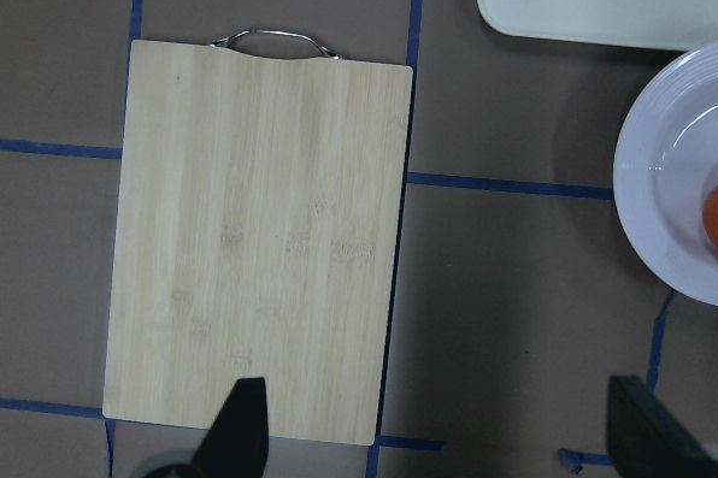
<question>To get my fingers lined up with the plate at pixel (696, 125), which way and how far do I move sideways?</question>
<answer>252 mm to the right</answer>
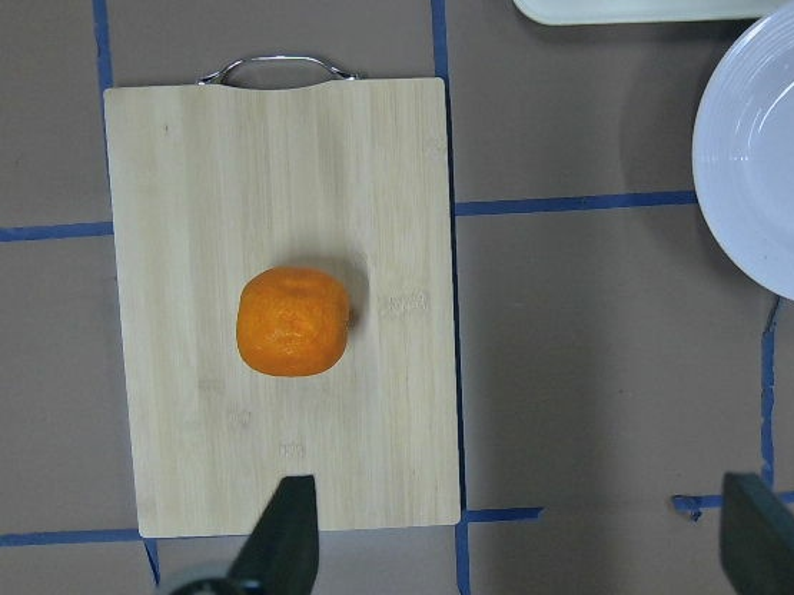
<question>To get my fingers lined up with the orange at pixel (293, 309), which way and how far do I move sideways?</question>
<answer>121 mm to the left</answer>
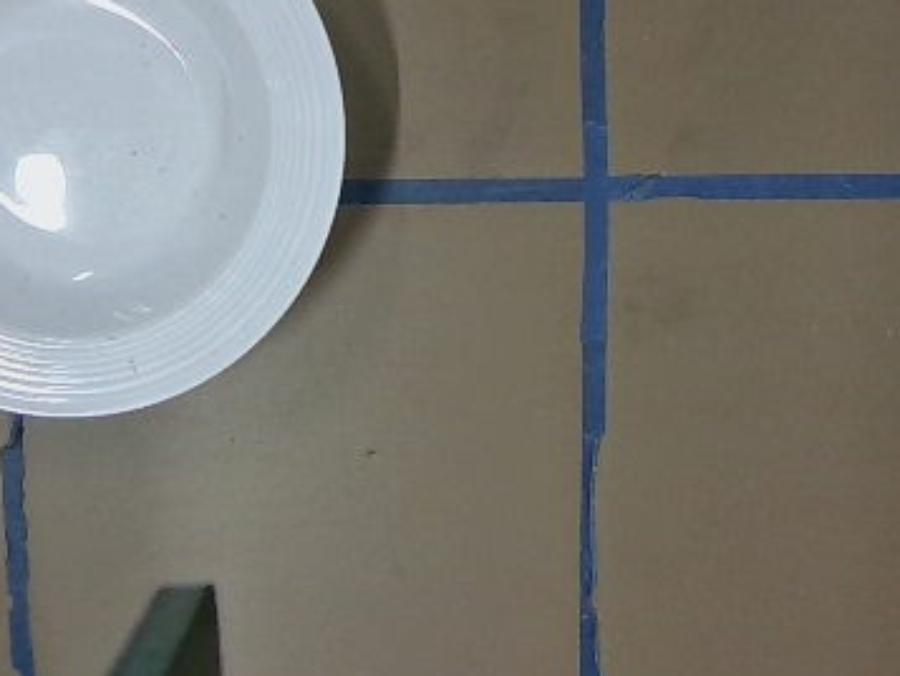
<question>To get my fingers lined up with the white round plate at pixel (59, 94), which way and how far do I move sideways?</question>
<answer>184 mm to the left</answer>
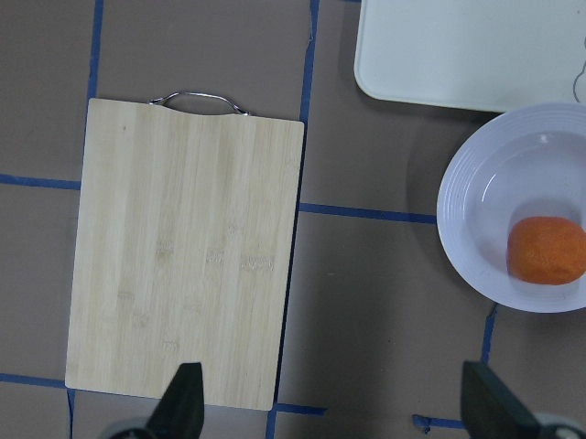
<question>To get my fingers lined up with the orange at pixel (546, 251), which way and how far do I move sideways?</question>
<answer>247 mm to the right</answer>
